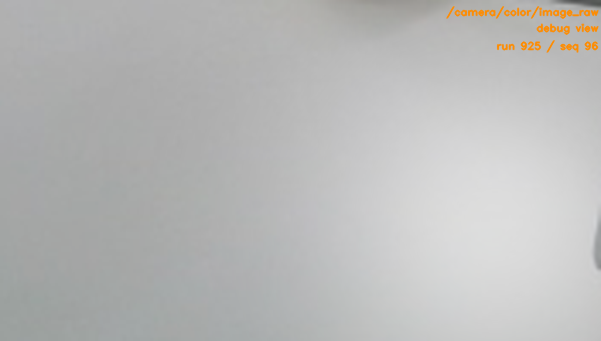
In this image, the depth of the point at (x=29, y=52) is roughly 30.8 centimetres.
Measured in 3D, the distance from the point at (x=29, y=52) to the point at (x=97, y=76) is 3.5 centimetres.
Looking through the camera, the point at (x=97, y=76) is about 30.2 centimetres away.
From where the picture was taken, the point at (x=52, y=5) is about 34.1 centimetres away.
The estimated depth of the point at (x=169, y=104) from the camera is 29.5 centimetres.
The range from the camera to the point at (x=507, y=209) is 27.9 centimetres.
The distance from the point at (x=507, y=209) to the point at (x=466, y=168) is 2.3 centimetres.
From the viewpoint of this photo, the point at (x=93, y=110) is 28.4 centimetres away.
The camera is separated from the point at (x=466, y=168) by 29.3 centimetres.
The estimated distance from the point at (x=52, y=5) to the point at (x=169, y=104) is 9.7 centimetres.
